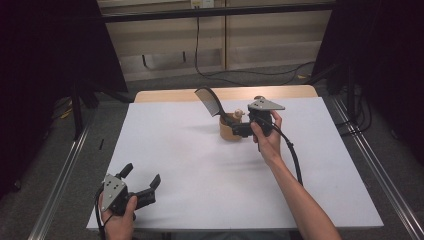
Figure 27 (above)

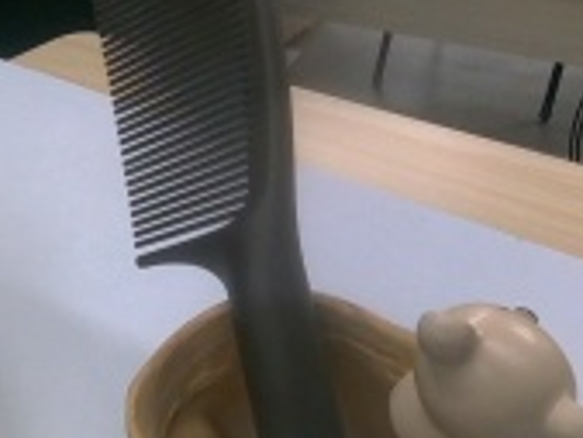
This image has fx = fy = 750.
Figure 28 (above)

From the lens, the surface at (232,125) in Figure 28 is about 6.7 inches away.
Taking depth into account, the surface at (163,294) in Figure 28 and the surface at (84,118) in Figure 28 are 6.3 inches apart.
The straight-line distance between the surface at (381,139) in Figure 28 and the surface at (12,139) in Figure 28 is 8.0 inches.
